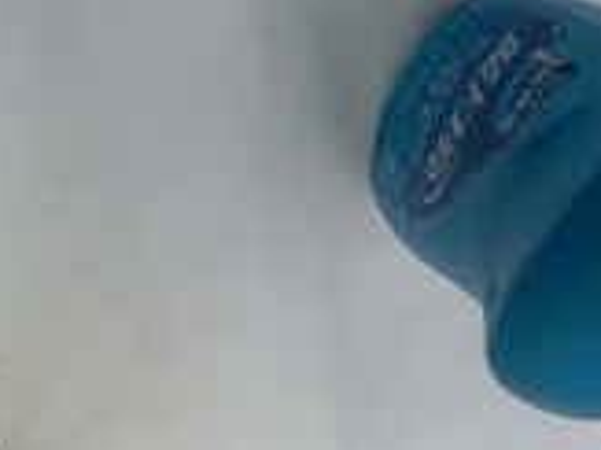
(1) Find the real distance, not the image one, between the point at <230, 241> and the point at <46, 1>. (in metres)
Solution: 0.115 m.
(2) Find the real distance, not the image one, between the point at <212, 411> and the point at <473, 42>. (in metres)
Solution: 0.186 m.
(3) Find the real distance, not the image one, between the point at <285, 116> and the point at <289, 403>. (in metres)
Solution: 0.125 m.
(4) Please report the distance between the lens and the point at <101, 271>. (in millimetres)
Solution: 320 mm.
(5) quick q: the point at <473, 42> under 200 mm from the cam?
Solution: No.
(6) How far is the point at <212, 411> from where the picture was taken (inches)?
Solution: 13.6 in.
